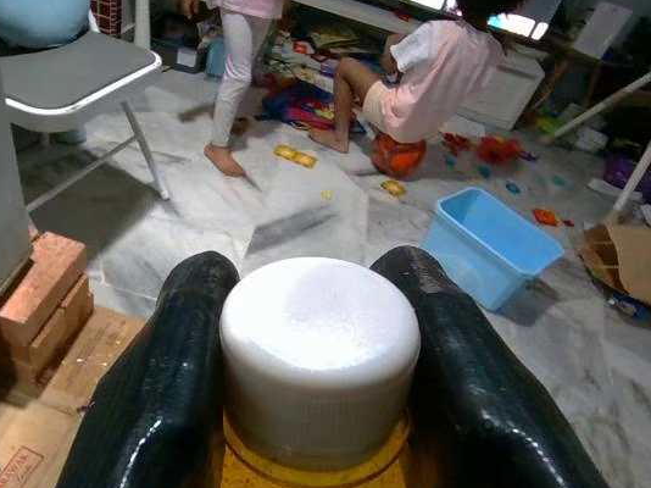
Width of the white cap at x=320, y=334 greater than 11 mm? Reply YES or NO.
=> YES
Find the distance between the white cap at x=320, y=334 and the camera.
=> 6 cm
